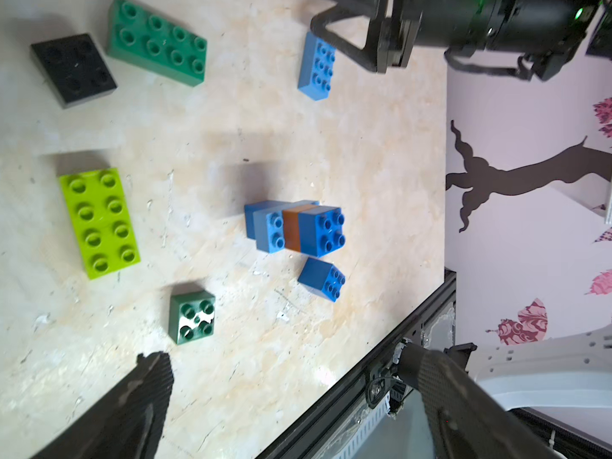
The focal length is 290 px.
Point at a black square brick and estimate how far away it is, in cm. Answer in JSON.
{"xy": [73, 70], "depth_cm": 16.8}
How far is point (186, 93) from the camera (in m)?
0.23
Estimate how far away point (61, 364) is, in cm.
18.9
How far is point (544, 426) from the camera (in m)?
0.64
